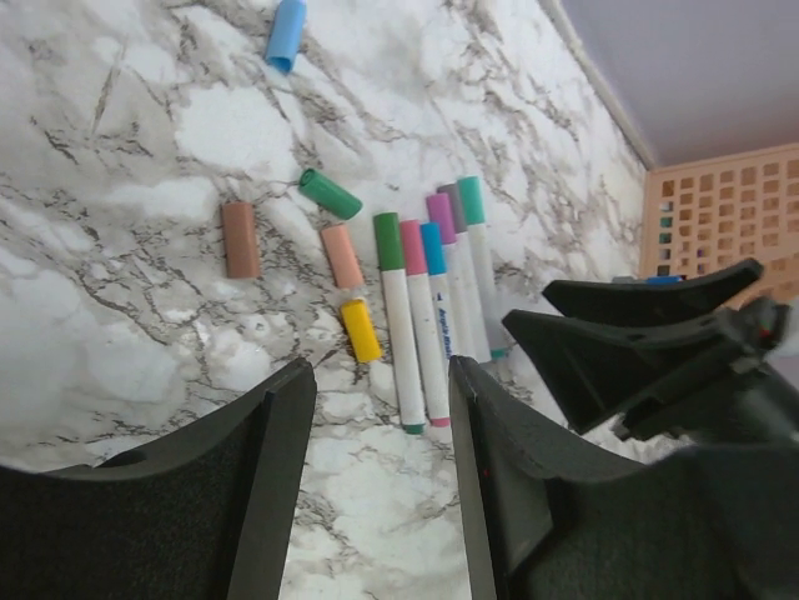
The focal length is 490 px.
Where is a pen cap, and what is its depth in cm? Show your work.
Pixel: (431, 234)
Opposite edges: (428, 222), (438, 274)
Size in pixels = √((438 − 428)² + (274 − 222)²) = 53 px
Actual size ≈ 3.0 cm
Depth = focal length × actual size ÷ size in pixels = 490 × 3.0 ÷ 53 = 27.7 cm
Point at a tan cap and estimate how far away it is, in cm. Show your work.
Pixel: (337, 243)
Opposite edges: (331, 226), (352, 288)
Size in pixels = √((352 − 331)² + (288 − 226)²) = 65 px
Actual size ≈ 3.1 cm
Depth = focal length × actual size ÷ size in pixels = 490 × 3.1 ÷ 65 = 23.4 cm
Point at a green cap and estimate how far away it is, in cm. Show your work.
Pixel: (387, 221)
Opposite edges: (385, 212), (392, 269)
Size in pixels = √((392 − 385)² + (269 − 212)²) = 57 px
Actual size ≈ 3.0 cm
Depth = focal length × actual size ÷ size in pixels = 490 × 3.0 ÷ 57 = 25.8 cm
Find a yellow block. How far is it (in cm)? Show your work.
Pixel: (358, 328)
Opposite edges: (350, 300), (370, 361)
Size in pixels = √((370 − 350)² + (361 − 300)²) = 64 px
Actual size ≈ 3.2 cm
Depth = focal length × actual size ÷ size in pixels = 490 × 3.2 ÷ 64 = 24.5 cm
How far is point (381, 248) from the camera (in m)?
0.260
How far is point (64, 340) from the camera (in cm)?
15.7
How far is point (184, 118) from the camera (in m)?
0.187
